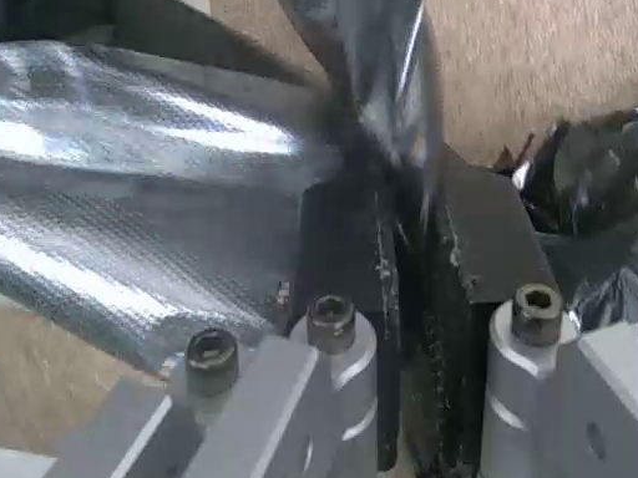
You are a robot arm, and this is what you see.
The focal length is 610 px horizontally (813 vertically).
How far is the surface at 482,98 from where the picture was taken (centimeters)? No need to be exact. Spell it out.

Forty centimetres.

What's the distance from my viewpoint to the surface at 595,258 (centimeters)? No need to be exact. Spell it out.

Twenty-nine centimetres.

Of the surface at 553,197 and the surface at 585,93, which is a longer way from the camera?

The surface at 585,93.

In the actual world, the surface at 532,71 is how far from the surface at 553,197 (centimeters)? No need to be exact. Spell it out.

Twelve centimetres.

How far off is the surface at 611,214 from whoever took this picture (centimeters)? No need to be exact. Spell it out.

Thirty-two centimetres.

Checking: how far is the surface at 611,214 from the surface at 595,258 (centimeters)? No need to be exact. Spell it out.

Four centimetres.

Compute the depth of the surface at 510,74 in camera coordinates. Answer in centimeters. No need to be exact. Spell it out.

Forty-one centimetres.

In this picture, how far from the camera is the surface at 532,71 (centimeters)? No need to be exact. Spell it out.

Forty-one centimetres.

